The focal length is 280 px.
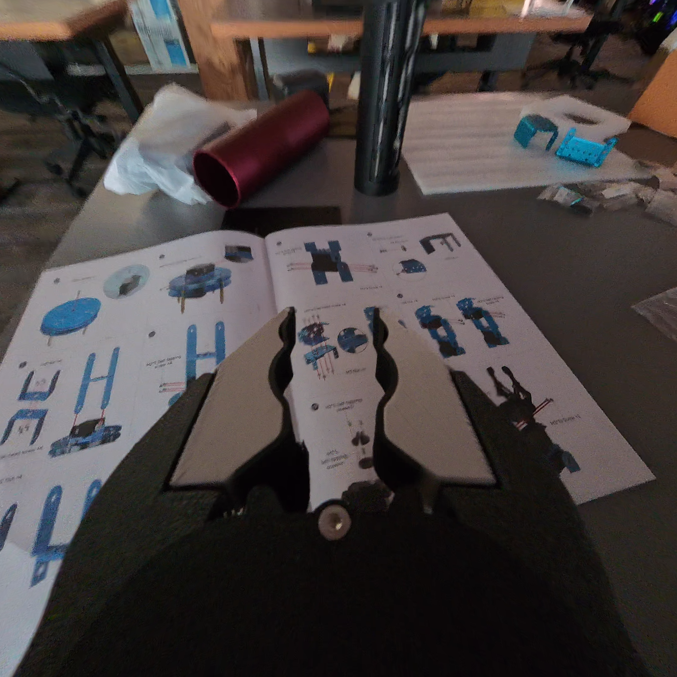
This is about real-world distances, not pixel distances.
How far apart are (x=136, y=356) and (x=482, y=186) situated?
0.414 meters

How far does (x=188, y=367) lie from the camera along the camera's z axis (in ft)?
0.664

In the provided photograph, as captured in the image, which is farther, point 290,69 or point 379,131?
point 290,69

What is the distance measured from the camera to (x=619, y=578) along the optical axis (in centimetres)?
15.0

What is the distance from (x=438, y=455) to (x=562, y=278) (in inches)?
11.56

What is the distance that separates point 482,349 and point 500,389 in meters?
0.034

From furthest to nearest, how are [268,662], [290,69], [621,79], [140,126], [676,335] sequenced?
[621,79] → [290,69] → [140,126] → [676,335] → [268,662]

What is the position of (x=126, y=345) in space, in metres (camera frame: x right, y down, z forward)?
(-0.162, 0.005, 0.216)

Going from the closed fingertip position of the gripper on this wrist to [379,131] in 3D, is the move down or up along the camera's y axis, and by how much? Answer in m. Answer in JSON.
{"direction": "up", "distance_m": 0.199}

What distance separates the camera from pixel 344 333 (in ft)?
0.750

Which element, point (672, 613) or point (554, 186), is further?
point (554, 186)

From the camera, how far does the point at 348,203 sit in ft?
1.108

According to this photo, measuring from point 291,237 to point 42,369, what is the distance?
0.743ft

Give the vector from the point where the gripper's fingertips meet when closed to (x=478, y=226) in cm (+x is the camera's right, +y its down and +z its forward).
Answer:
(15.5, -11.0, 16.3)

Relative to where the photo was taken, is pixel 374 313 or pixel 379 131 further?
pixel 379 131

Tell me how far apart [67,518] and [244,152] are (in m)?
0.333

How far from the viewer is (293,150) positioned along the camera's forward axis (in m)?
0.358

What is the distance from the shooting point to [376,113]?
0.923 feet

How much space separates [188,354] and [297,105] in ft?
1.129

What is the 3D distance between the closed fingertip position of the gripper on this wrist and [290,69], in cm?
123.7

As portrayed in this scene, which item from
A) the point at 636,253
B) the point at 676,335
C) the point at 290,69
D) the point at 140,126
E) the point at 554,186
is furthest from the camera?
the point at 290,69

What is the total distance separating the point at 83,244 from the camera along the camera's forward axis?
289mm

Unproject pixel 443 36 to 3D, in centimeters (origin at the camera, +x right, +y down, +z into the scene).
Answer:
(36.0, -104.2, 97.9)

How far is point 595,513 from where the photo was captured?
166 millimetres

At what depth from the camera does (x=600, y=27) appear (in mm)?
2393

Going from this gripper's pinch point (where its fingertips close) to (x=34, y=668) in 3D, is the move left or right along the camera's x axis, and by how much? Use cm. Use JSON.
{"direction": "left", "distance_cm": 4.2}

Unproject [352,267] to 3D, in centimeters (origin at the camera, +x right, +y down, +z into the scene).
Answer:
(1.4, -6.9, 27.3)
